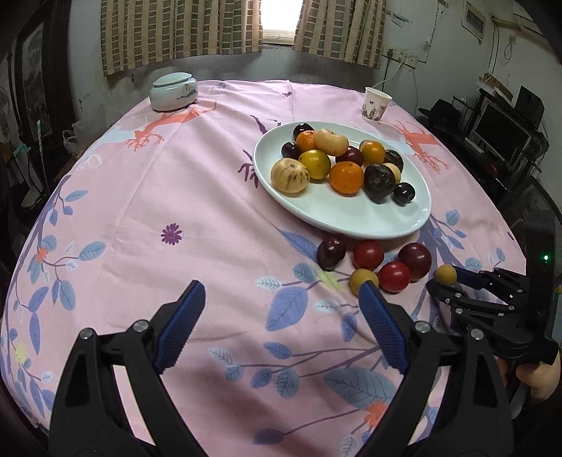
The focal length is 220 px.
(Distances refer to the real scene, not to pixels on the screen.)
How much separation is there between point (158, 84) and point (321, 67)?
2.983ft

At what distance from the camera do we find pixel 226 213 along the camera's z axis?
0.24m

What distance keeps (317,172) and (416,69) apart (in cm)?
135.4

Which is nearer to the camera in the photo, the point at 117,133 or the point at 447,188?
the point at 447,188

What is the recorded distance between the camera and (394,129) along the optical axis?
454mm

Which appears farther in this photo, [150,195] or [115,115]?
[115,115]

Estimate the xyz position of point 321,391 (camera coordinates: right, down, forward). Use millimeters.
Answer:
(31, 129, 126)

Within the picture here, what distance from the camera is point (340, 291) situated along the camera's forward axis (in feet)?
0.61

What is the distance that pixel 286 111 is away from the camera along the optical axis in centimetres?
46.1

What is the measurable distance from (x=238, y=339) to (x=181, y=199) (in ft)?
0.58

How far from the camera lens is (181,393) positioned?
0.11 meters

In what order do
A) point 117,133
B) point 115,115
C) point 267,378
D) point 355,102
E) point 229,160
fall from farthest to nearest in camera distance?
point 115,115 → point 355,102 → point 117,133 → point 229,160 → point 267,378

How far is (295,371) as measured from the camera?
13.7 cm

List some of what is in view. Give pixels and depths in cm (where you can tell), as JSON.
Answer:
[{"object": "pink tablecloth", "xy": [218, 196], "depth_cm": 25.1}, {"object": "plate", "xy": [337, 217], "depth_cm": 24.1}, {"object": "monitor", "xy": [500, 128]}, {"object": "wall socket", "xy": [404, 57], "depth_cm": 84.2}, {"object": "window", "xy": [281, 17]}, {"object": "speaker", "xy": [530, 101]}]

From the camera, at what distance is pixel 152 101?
0.42 meters

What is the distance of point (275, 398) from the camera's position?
4.75 inches

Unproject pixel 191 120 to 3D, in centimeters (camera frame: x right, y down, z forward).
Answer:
(-18.8, -21.5, 39.0)

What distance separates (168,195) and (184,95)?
351 mm
